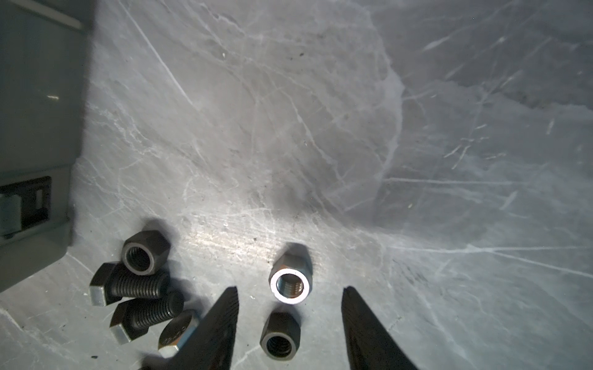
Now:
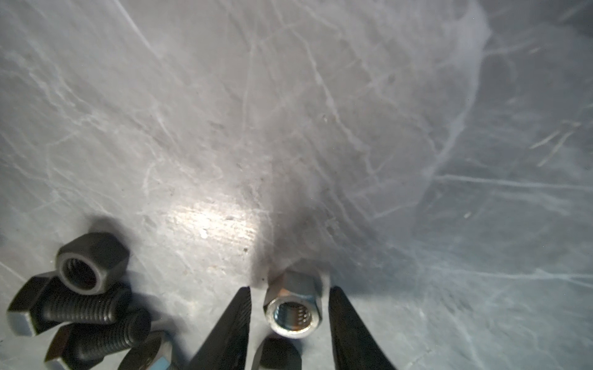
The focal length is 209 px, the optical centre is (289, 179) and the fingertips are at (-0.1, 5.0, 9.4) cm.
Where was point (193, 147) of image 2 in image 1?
[219, 166]
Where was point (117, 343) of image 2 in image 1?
[161, 314]
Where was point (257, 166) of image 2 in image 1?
[261, 177]
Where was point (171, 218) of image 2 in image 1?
[202, 217]
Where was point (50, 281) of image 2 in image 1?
[116, 266]
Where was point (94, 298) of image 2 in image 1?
[146, 278]
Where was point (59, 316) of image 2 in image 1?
[122, 291]
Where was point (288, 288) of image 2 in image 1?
[286, 264]
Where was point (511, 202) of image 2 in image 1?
[439, 195]
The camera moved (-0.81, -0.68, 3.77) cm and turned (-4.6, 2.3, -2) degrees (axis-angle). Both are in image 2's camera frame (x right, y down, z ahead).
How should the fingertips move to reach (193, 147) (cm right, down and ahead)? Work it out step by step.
Match in image 1: (219, 166)
Lens distortion: small
Corrected for the turn = (219, 166) rotated by (4.6, -2.3, 2) degrees = (210, 146)
Parallax in x = 210 - 193 = 17 px
Pixels from centre = 210 - 289 = -79 px
Depth = (focal length × move right - pixels from centre × move ahead) / parallax = (209 × (-0.81) - (-79) × 3.77) / 17 = (-169.29 - (-297.83)) / 17 = 128.54 / 17 = 7.6 cm
Right of the camera = (x - centre x) × depth / focal length = (193 - 289) × 7.6 / 209 = -3.5 cm
Down from the camera = (y - centre y) × depth / focal length = (147 - 179) × 7.6 / 209 = -1.2 cm
From the fingertips = (right, down, depth) - fingertips = (-3.5, -1.2, 7.6) - (-0.1, 5.0, 9.4) = (-3.4, -6.2, -1.8) cm
Between the fingers? no
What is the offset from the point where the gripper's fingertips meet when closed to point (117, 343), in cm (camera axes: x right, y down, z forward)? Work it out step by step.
Match in image 1: (161, 314)
Lens distortion: small
Corrected for the turn = (161, 314) rotated by (4.6, -2.3, 2) degrees = (151, 290)
Parallax in y = 290 - 343 = -53 px
Pixels from centre = 290 - 179 = 111 px
Depth = (focal length × move down - pixels from centre × move ahead) / parallax = (209 × (-0.68) - 111 × 3.77) / (-53) = (-142.12 - 418.47) / (-53) = -560.59 / (-53) = 10.6 cm
Right of the camera ≈ -8.8 cm
Down from the camera ≈ 7.9 cm
From the fingertips = (right, down, depth) - fingertips = (-8.8, 7.9, 10.6) - (-0.1, 5.0, 9.4) = (-8.7, 2.9, 1.2) cm
Between the fingers? no
